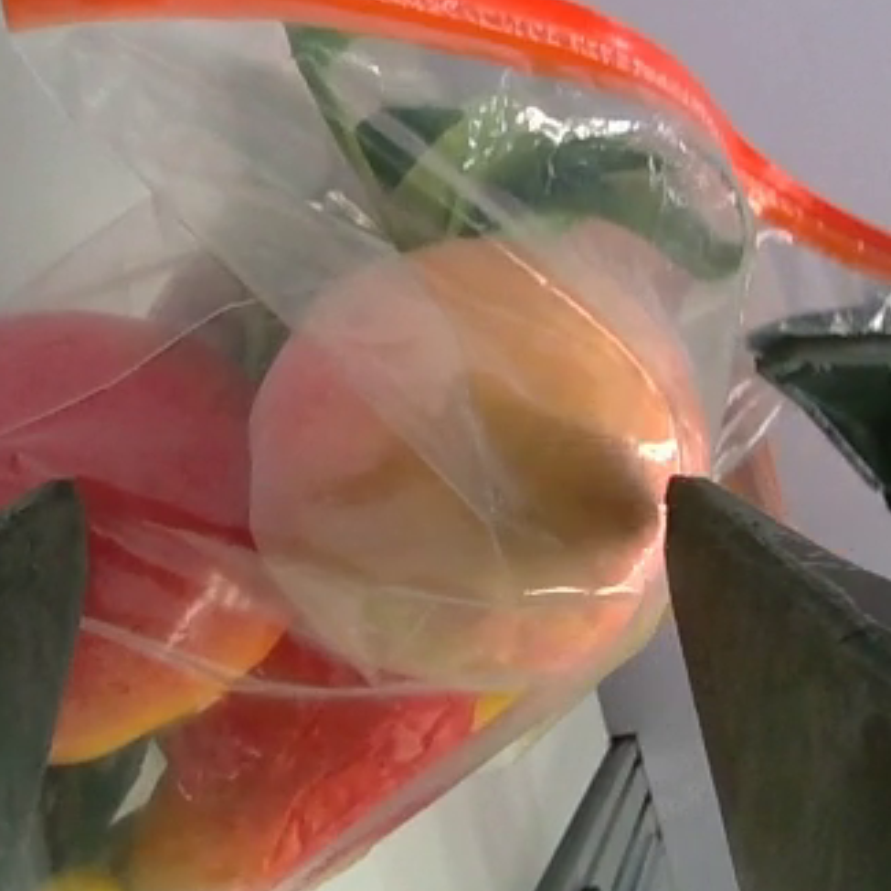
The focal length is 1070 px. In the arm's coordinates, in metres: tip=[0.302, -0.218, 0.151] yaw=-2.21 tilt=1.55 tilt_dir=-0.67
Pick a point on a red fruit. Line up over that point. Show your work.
Red fruit: at (116, 407)
Spot straight below the gripper: (373, 507)
Offset right in the image ≈ -0.020 m
Offset up in the image ≈ 0.016 m
Image right, in the arm's axes = (cos(yaw), sin(yaw)) = (cos(-2.21), sin(-2.21)) = (-0.597, -0.803)
Image up, in the arm's axes = (-sin(yaw), cos(yaw)) = (0.803, -0.597)
Move = offset right × image right + offset up × image up = -0.020 × (-0.597, -0.803) + 0.016 × (0.803, -0.597) = (0.025, 0.007) m
Target = tip + move = (0.302, -0.218) + (0.025, 0.007) = (0.327, -0.211) m
Distance to move = √(0.025² + 0.007²) = 0.026 m
Already lined up (within 0.02 m)? 0.026 ≥ 0.02, so no
